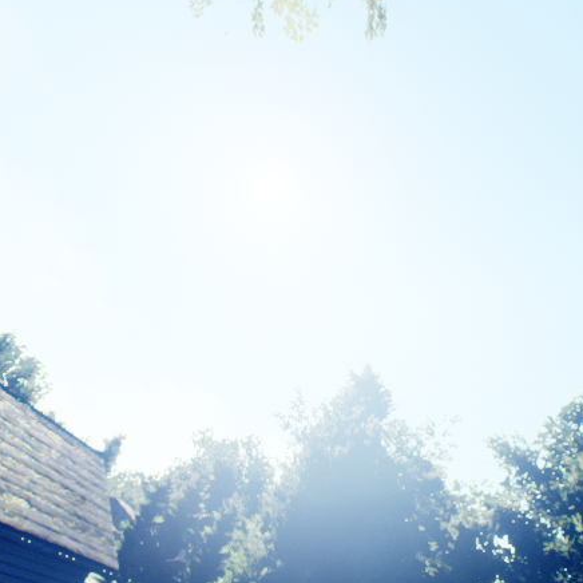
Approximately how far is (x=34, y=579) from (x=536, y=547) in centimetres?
4879

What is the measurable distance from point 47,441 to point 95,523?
8.02ft

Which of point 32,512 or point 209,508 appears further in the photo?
point 209,508

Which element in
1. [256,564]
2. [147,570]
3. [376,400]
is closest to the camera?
[256,564]

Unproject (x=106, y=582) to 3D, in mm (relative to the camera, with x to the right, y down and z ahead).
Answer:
(-18570, 29578, 43081)

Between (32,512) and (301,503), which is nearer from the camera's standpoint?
(32,512)

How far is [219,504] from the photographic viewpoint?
66409 millimetres

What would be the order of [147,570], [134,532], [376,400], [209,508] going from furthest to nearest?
[209,508] → [134,532] → [147,570] → [376,400]

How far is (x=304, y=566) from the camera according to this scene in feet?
92.6

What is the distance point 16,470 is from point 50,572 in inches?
95.1

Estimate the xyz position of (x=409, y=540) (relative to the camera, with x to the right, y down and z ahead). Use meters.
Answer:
(8.00, 16.72, 27.55)

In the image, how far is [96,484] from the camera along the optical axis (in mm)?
12201

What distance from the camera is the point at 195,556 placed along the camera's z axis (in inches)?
1698

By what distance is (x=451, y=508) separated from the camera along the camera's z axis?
47129 mm

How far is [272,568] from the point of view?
30.0 meters

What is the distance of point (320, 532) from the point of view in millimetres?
30711

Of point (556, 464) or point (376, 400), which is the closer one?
point (376, 400)

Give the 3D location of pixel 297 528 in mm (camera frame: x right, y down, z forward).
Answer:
(573, 18016, 31613)

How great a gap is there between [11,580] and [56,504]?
161 centimetres

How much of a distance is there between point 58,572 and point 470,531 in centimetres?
4662

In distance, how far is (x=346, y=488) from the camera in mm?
29604

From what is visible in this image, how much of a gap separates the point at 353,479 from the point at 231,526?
69.1ft

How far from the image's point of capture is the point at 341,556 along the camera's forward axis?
95.4ft
